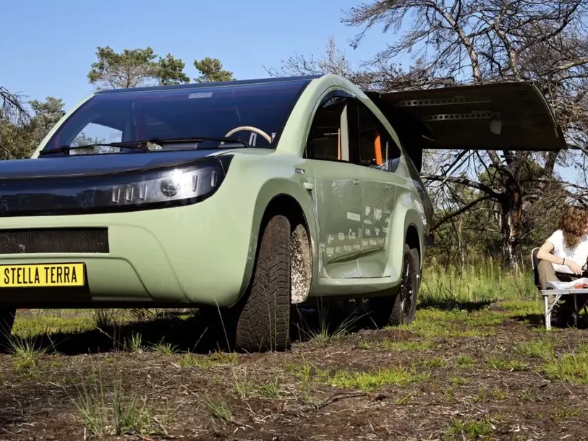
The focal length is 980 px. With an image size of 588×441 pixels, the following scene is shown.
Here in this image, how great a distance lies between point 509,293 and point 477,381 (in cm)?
783

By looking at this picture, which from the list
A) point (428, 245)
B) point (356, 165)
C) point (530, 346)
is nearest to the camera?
point (530, 346)

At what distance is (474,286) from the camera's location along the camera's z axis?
484 inches

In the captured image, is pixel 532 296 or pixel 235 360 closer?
pixel 235 360

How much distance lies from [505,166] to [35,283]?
12532 mm

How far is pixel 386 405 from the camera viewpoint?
3871 millimetres

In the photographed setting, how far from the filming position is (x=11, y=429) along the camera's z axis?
354 centimetres

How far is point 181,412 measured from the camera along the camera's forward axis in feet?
12.1

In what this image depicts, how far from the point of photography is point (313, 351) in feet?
18.7

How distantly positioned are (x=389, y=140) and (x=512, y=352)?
294cm

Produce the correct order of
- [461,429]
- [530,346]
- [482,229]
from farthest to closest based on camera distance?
[482,229] > [530,346] > [461,429]

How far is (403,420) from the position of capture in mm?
3637

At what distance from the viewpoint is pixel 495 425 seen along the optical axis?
3.54m

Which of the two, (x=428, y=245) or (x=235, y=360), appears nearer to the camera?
(x=235, y=360)

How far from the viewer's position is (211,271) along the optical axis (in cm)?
499

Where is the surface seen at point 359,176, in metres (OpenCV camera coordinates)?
(0.47, -0.32, 7.00)

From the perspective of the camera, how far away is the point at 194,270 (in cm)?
499

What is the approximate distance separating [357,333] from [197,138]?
7.15ft

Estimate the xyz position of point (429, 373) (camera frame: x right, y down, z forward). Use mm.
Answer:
(653, 739, 4730)

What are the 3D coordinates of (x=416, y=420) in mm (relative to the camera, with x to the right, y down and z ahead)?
(453, 742, 3635)

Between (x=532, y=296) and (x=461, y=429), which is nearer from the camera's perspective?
(x=461, y=429)

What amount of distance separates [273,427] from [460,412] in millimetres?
748

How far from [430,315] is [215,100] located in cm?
385
